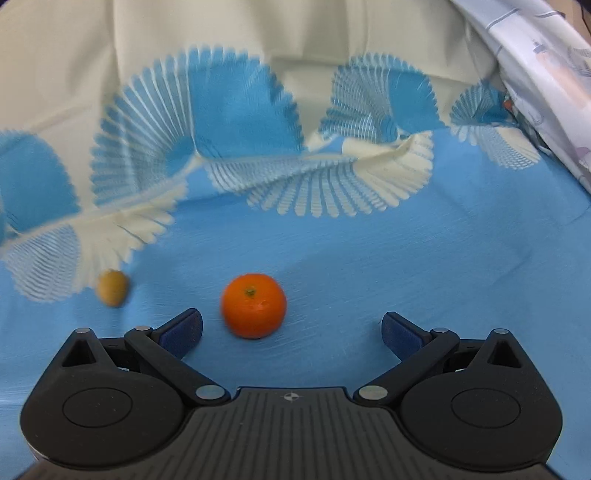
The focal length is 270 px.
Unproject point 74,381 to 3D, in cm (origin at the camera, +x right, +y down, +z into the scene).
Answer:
(-5.6, 3.5, 4.8)

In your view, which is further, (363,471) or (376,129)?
(376,129)

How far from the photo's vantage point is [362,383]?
122 millimetres

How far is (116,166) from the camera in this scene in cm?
25.5

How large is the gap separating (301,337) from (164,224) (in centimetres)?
16.3

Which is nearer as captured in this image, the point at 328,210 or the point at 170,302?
the point at 170,302

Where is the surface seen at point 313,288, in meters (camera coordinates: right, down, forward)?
(0.013, 0.025, 0.171)

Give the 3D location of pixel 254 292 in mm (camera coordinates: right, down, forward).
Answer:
(-20, 23, 140)

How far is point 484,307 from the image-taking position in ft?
0.47

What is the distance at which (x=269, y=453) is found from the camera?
0.04m

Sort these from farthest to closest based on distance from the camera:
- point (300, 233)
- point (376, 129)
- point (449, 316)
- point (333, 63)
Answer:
1. point (376, 129)
2. point (333, 63)
3. point (300, 233)
4. point (449, 316)

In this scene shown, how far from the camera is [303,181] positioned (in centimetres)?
26.1

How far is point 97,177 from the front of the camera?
9.88 inches

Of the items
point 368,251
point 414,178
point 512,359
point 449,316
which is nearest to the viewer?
point 512,359

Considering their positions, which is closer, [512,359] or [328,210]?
[512,359]

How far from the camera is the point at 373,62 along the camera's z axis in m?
0.31

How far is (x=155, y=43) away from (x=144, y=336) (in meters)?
0.30

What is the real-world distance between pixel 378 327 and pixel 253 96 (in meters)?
0.25

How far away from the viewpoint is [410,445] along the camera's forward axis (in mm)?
39

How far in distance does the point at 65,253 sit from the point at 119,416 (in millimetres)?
255

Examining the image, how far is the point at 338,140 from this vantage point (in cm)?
29.3

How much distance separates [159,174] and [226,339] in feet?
0.71

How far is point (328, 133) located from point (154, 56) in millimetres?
221
